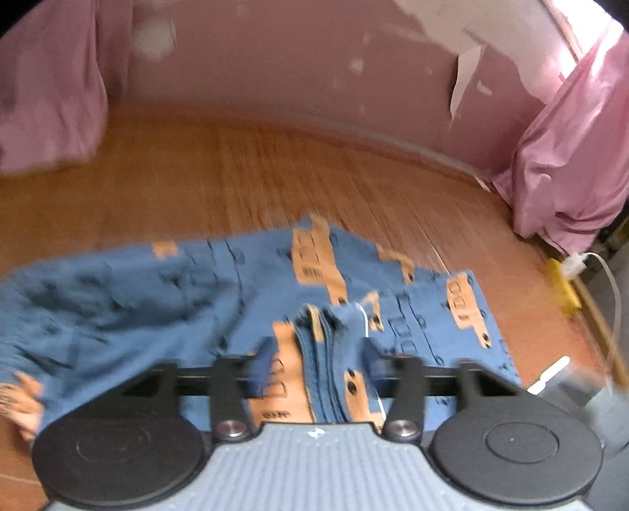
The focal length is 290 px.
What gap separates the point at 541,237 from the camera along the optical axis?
1.932 feet

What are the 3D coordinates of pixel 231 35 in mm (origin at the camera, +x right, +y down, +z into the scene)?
(-128, -347, 315)

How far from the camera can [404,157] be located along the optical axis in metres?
0.51

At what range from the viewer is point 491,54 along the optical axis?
417mm

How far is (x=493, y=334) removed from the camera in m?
0.29

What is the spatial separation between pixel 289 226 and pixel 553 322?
0.50m

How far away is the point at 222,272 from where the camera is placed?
0.18 metres

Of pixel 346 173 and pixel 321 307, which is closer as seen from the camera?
pixel 321 307

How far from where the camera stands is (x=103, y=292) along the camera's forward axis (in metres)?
0.14

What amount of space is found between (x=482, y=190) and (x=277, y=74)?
53.6 cm

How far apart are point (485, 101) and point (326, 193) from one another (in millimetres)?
532

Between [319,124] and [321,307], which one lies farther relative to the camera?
[319,124]

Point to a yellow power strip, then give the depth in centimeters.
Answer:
(564,286), 46.3 centimeters

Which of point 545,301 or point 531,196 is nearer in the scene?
point 545,301

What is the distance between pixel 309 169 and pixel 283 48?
22.4cm

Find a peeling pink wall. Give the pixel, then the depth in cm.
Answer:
(314, 59), 38.7 cm

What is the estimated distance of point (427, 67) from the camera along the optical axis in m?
0.44

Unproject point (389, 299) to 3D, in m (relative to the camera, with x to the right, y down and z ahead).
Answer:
(0.064, 0.027, 0.254)

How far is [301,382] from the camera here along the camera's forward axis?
17.9 cm
